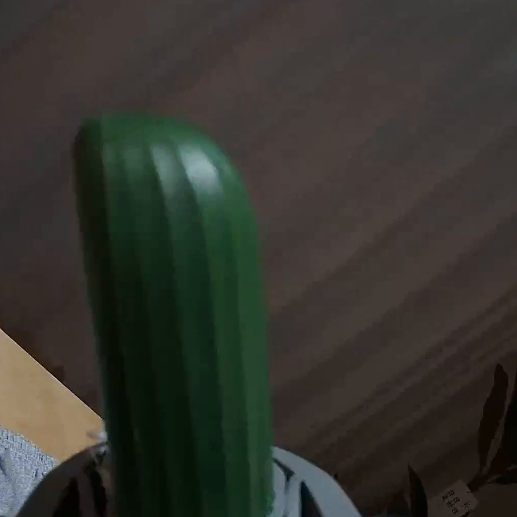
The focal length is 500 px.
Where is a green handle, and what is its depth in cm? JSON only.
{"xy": [169, 232], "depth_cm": 7.1}
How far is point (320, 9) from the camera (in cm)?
98.7
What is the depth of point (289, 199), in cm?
112.6
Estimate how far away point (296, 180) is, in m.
1.112
